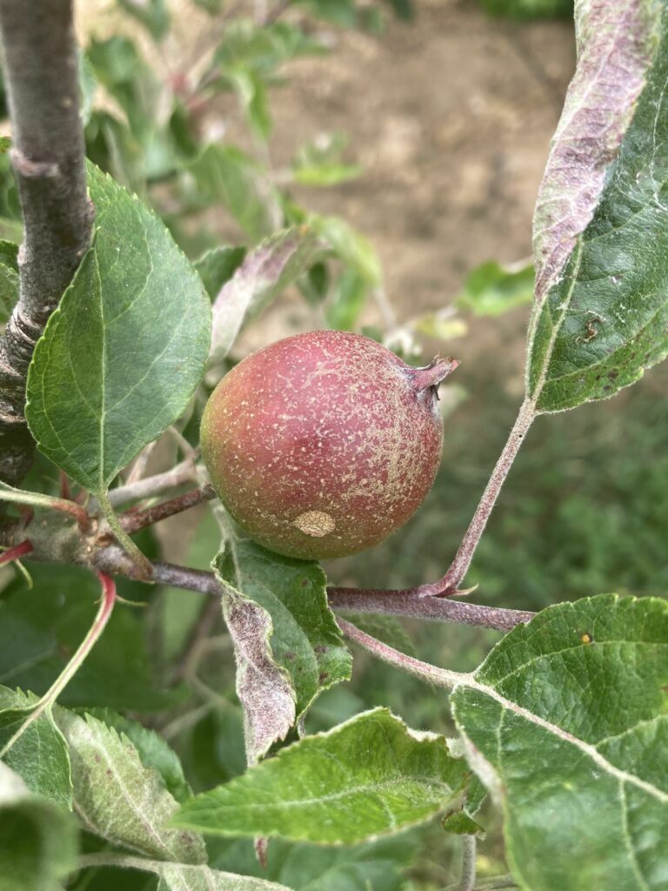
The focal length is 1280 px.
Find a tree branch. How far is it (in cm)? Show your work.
Pixel: (334, 594)
Opposite edges: (31, 555), (526, 619)
Apparent size = √((526 − 31)² + (619 − 555)²) = 499 px
Physical size ≈ 10.0 cm
Depth = focal length × physical size ÷ apparent size = 1280 × 10.0 ÷ 499 = 25.7 cm
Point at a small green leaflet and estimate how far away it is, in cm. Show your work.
Pixel: (116, 344)
Opposite edges: (84, 485), (149, 211)
Apparent size = √((149 − 84)² + (485 − 211)²) = 282 px
Physical size ≈ 5.3 cm
Depth = focal length × physical size ÷ apparent size = 1280 × 5.3 ÷ 282 = 24.1 cm
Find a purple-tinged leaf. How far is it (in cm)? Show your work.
Pixel: (279, 639)
Opposite edges: (268, 552), (284, 737)
Apparent size = √((284 − 268)² + (737 − 552)²) = 186 px
Physical size ≈ 3.5 cm
Depth = focal length × physical size ÷ apparent size = 1280 × 3.5 ÷ 186 = 24.1 cm
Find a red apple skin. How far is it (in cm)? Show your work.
Pixel: (323, 443)
Opposite edges: (210, 477), (437, 407)
Apparent size = √((437 − 210)² + (477 − 407)²) = 238 px
Physical size ≈ 4.4 cm
Depth = focal length × physical size ÷ apparent size = 1280 × 4.4 ÷ 238 = 23.7 cm
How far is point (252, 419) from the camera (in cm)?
23.7
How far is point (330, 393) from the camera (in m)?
0.23
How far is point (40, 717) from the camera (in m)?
0.24
